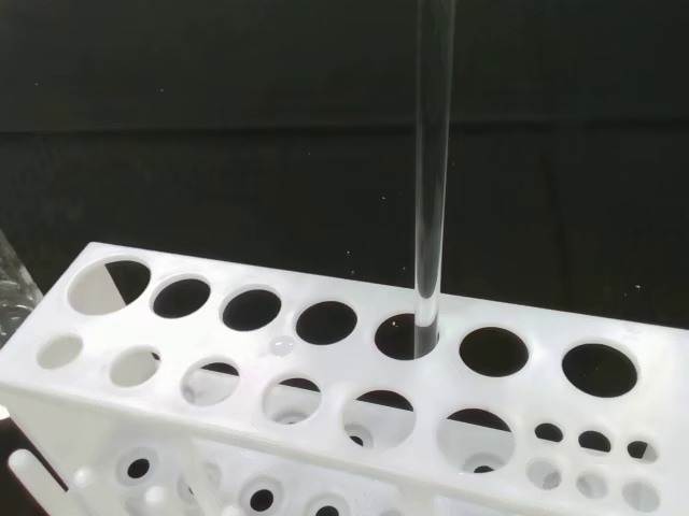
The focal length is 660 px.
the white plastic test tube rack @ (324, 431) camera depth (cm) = 19.7
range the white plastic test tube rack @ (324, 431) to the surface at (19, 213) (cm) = 33.5
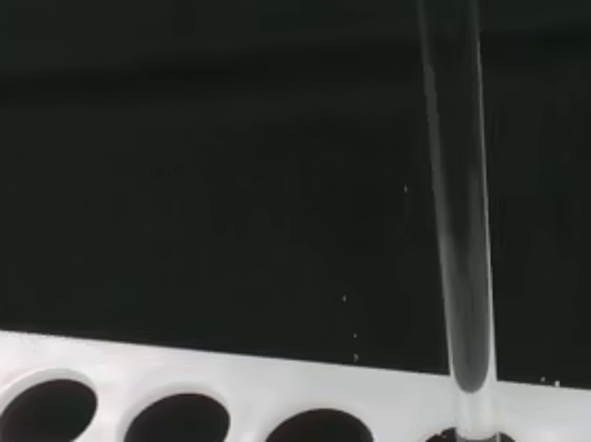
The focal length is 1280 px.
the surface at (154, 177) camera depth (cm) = 45.3
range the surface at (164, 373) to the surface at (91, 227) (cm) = 18.9
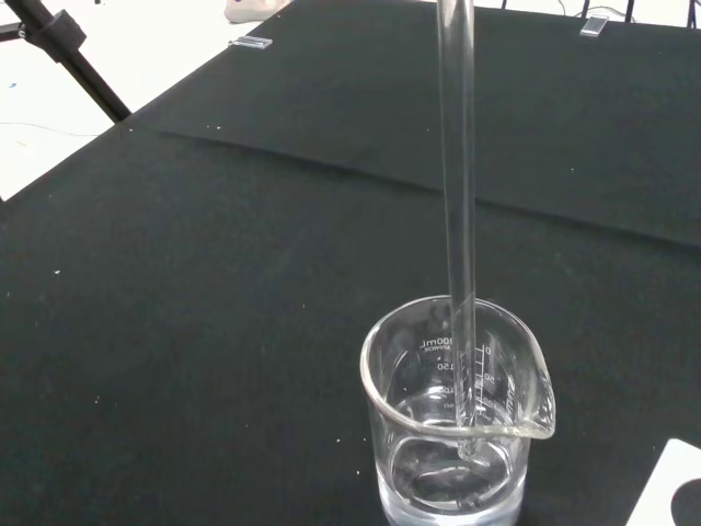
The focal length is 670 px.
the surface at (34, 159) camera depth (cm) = 183.8
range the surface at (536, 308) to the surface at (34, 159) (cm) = 176.6
